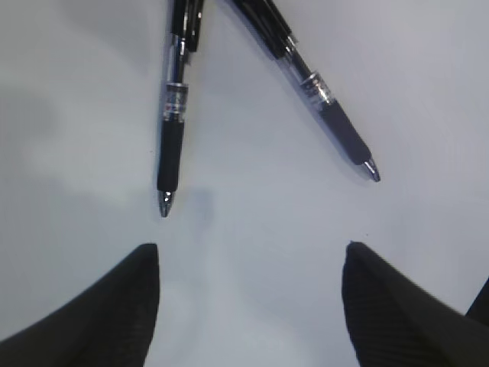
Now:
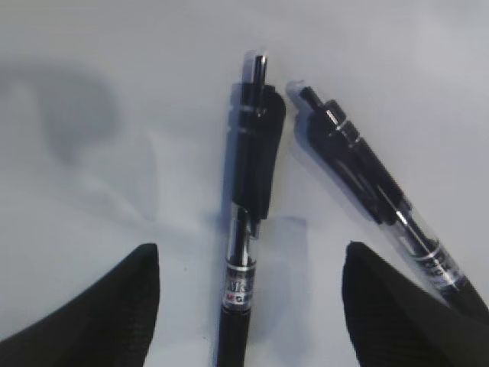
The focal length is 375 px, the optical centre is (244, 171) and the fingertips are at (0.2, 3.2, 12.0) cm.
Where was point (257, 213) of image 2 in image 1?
[189, 44]
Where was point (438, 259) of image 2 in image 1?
[315, 80]
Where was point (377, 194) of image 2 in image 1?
[274, 32]
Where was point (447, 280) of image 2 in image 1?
[322, 97]
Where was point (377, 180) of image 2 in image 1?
[272, 19]
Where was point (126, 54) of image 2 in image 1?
out of view
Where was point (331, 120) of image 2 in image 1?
out of view
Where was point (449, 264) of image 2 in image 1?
[323, 86]
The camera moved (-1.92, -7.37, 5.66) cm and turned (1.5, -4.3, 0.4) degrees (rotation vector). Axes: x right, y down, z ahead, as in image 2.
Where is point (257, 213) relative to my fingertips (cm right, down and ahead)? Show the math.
Same point in image 1: (189, 44)
Lens distortion: small
Without the rotation = (189, 44) rotated by (-1.5, 4.3, -0.4) degrees = (217, 56)
Shift in y = 56 - 213 = -157 px
Pixels from centre = 56 - 171 = -115 px
Depth = (focal length * move down - pixels from centre * move ahead) / shift = (375 * (-7.37) - (-115) * 5.66) / (-157) = (-2763.75 - (-650.9)) / (-157) = -2112.85 / (-157) = 13.5 cm
Right of the camera = (x - centre x) * depth / focal length = (257 - 244) * 13.5 / 375 = 0.5 cm
Down from the camera = (y - centre y) * depth / focal length = (213 - 171) * 13.5 / 375 = 1.5 cm
Offset = (right, down, depth) - fingertips = (0.5, 1.5, 13.5) - (0.2, 3.2, 12.0) = (0.3, -1.7, 1.5) cm
Between the fingers? no
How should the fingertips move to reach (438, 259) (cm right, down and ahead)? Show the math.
Same point in image 1: (315, 80)
Lens distortion: small
Without the rotation = (315, 80) rotated by (-1.5, 4.3, -0.4) degrees = (343, 88)
Shift in y = 88 - 259 = -171 px
Pixels from centre = 88 - 171 = -83 px
Depth = (focal length * move down - pixels from centre * move ahead) / shift = (375 * (-7.37) - (-83) * 5.66) / (-171) = (-2763.75 - (-469.78)) / (-171) = -2293.97 / (-171) = 13.4 cm
Right of the camera = (x - centre x) * depth / focal length = (438 - 244) * 13.4 / 375 = 6.9 cm
Down from the camera = (y - centre y) * depth / focal length = (259 - 171) * 13.4 / 375 = 3.1 cm
Offset = (right, down, depth) - fingertips = (6.9, 3.1, 13.4) - (0.2, 3.2, 12.0) = (6.7, -0.1, 1.4) cm
Between the fingers? no
